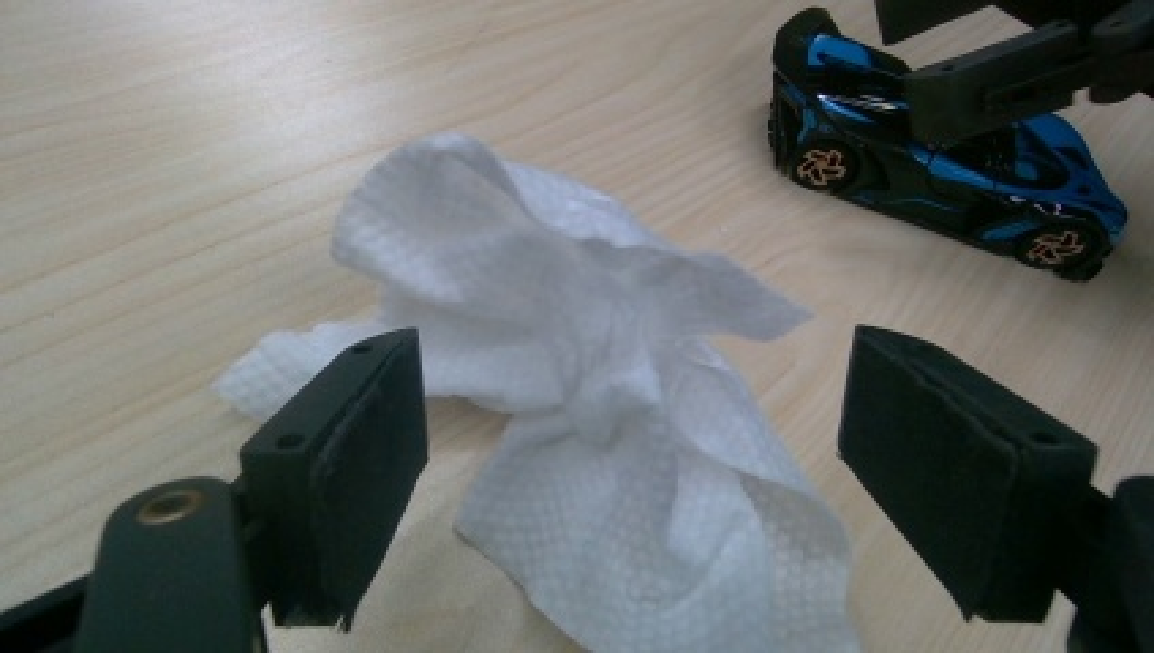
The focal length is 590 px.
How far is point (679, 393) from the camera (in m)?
0.138
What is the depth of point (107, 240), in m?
0.157
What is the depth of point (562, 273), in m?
0.120
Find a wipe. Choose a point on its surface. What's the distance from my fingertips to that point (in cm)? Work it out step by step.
Where the fingertips would meet: pixel (627, 366), depth ≈ 11.4 cm
Wipe: pixel (586, 368), depth ≈ 12.8 cm
Ahead = object depth − fingertip depth = 12.8 − 11.4 = 1.4 cm
Right of the fingertips ≈ -0.8 cm
Down from the fingertips ≈ 0.2 cm
Distance = √(ahead² + right² + down²) = √(1.4² + (-0.8)² + 0.2²) = 1.6 cm
